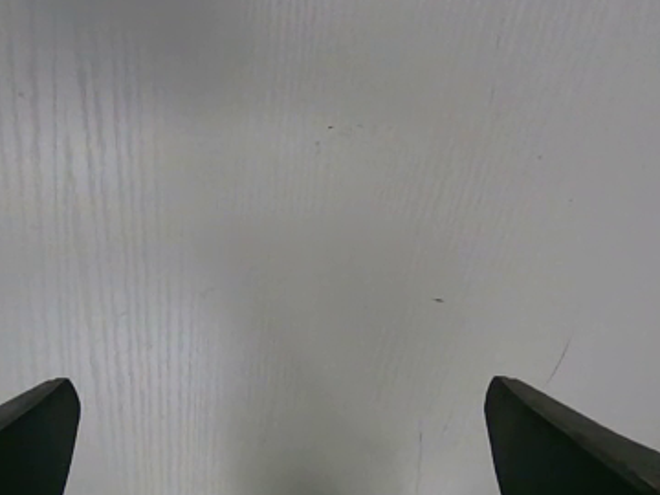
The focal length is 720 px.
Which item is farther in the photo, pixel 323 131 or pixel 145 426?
pixel 145 426

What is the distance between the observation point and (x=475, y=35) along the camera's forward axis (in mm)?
290

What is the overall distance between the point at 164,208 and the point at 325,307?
94 mm

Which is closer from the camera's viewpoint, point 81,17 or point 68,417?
point 68,417

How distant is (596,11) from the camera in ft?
0.983

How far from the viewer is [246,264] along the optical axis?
0.318 meters

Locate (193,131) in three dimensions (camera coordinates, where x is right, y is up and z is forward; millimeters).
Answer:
(-53, 45, 280)

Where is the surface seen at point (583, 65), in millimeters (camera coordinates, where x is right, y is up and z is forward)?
(105, 75, 311)

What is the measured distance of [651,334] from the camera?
0.416 meters

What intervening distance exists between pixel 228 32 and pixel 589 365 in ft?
0.923

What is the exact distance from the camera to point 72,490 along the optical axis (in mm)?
366

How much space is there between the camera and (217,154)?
287 millimetres

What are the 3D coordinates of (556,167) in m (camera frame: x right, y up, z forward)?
(0.102, 0.035, 0.335)

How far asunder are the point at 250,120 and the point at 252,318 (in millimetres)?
97

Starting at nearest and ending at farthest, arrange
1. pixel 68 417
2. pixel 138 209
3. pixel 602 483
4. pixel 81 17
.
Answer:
pixel 602 483
pixel 68 417
pixel 81 17
pixel 138 209

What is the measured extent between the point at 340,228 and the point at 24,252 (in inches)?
5.29

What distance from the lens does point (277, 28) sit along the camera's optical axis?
10.55 inches

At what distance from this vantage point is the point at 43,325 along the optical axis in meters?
0.308

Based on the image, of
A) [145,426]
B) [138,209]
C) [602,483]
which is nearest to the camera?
[602,483]

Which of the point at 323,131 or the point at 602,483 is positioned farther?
the point at 323,131

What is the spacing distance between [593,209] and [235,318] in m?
0.179

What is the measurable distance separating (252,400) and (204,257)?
9.2 centimetres

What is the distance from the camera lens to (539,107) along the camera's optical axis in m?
0.315
